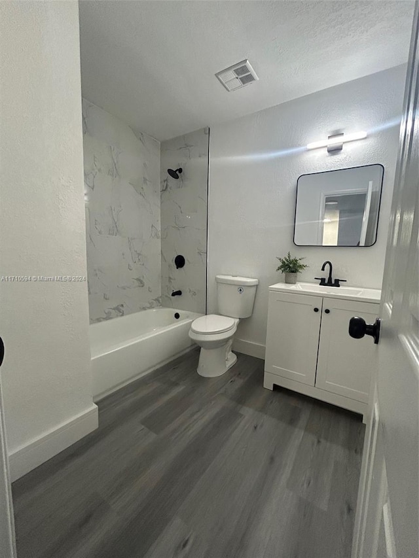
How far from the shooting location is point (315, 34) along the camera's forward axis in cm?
143

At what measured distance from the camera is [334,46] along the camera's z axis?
58.9 inches

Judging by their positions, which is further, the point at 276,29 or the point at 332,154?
the point at 332,154

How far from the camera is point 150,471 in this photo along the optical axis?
1162 mm

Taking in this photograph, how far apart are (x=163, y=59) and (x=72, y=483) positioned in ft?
8.74

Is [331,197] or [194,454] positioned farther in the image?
[331,197]

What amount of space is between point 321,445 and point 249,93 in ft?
8.79

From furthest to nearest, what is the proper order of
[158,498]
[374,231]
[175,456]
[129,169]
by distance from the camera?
[129,169] → [374,231] → [175,456] → [158,498]

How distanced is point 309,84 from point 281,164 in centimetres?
59

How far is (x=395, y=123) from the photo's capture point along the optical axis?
5.39 feet

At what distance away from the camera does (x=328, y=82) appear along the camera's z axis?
179 centimetres

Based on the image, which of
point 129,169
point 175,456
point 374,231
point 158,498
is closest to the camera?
point 158,498

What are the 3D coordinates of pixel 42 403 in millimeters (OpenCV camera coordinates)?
(-884, 664, 1199)

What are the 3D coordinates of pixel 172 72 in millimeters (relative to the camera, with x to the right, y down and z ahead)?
(-287, -1600, 1753)

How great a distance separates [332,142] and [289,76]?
0.61m

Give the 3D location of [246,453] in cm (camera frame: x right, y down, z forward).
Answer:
(21, 99, 128)

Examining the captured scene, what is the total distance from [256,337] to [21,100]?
2.42m

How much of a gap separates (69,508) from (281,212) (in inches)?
95.2

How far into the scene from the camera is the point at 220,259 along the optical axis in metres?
2.58

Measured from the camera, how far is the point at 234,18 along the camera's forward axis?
1351mm

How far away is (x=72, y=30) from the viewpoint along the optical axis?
1171mm

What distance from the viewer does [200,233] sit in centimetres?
271

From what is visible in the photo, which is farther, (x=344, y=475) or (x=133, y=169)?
(x=133, y=169)
